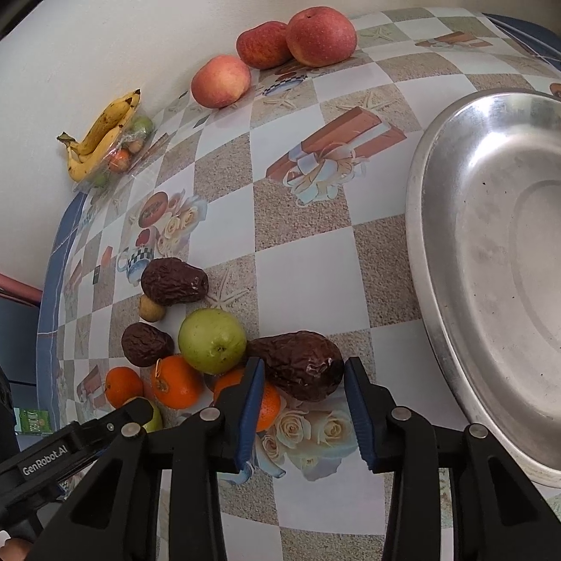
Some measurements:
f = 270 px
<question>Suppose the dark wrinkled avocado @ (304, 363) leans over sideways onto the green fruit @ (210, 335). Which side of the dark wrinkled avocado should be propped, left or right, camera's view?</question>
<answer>left</answer>
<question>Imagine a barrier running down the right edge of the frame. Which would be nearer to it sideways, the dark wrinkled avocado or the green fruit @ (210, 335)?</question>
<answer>the dark wrinkled avocado</answer>
